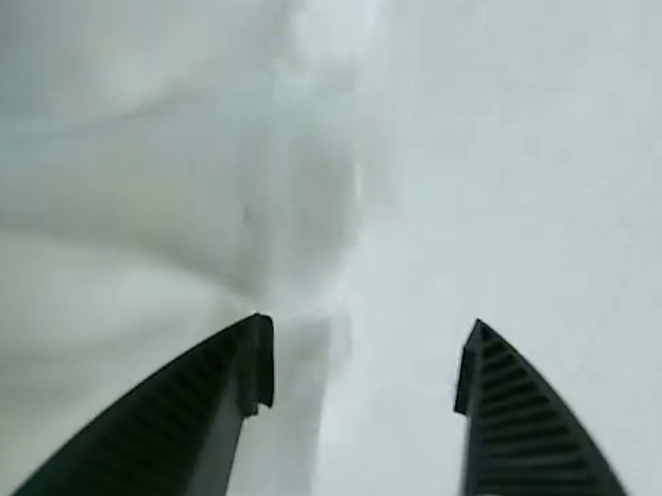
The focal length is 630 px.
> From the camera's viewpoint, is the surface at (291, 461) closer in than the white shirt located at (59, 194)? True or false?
False.
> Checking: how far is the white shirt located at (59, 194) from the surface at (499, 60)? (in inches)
4.3in.
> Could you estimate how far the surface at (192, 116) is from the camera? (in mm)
148mm.
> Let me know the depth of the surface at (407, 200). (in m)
0.158m.
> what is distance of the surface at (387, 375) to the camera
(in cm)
17.1cm.
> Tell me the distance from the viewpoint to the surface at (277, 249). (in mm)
159mm.
